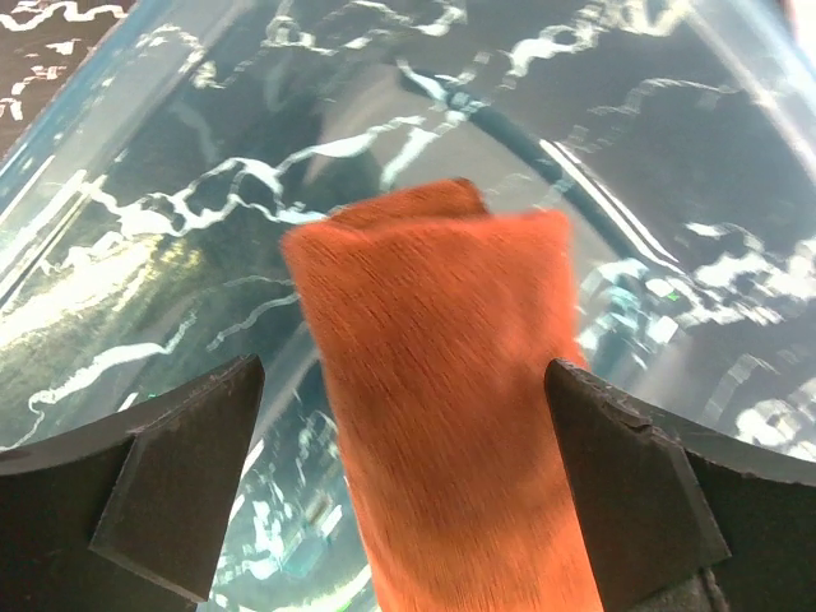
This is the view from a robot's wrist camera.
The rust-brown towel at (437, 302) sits 1.0 inches from the gripper's fingertips.
